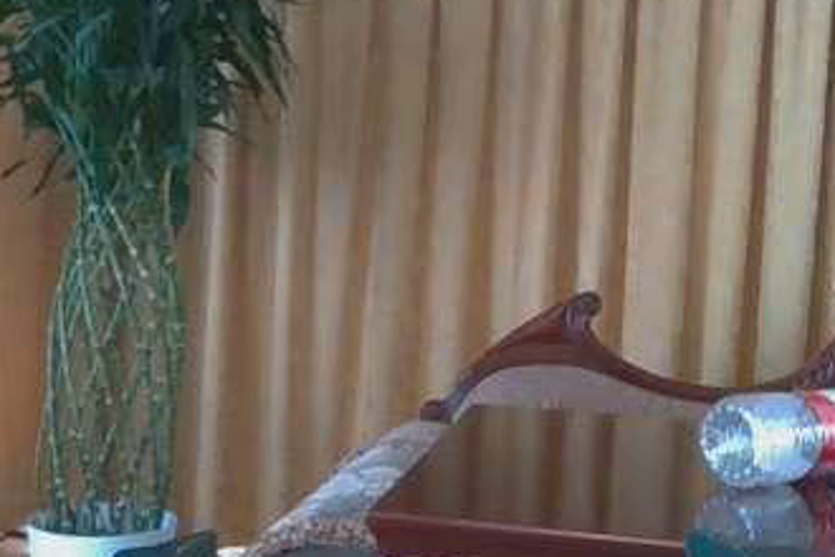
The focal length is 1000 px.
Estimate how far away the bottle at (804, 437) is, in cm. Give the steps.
Actual size ≈ 6.1 cm
Opposite edges: (802, 391), (806, 477)
Size in the image = √((806 − 802)² + (477 − 391)²) = 86 px
Depth = focal length × actual size ÷ size in the image = 1000 × 6.1 ÷ 86 = 70.9 cm
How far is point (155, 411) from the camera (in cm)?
224.5
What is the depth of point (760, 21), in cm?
255.1
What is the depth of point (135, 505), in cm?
225.6
